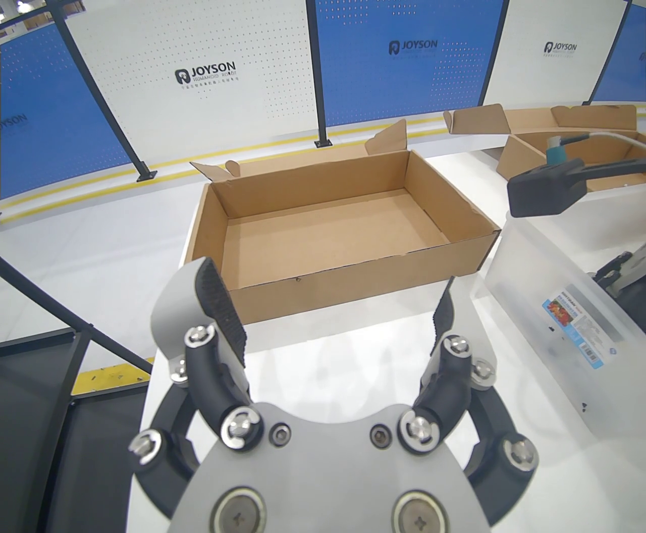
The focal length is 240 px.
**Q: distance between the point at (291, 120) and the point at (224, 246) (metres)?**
around 1.587 metres

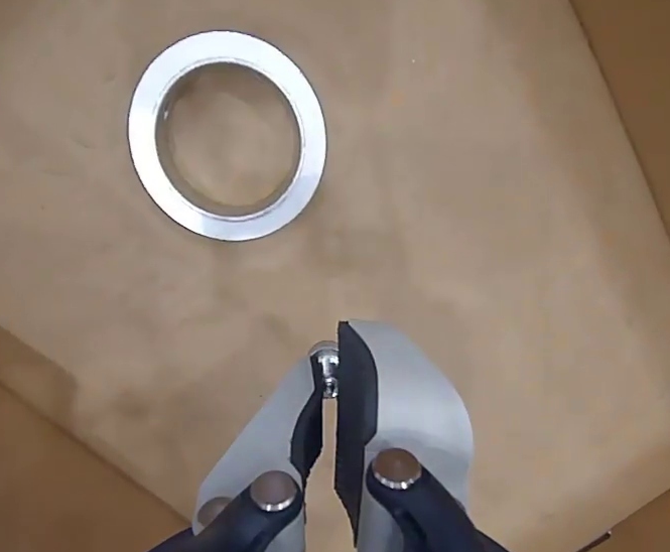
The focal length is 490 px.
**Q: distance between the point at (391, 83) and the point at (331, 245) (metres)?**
around 0.050 metres

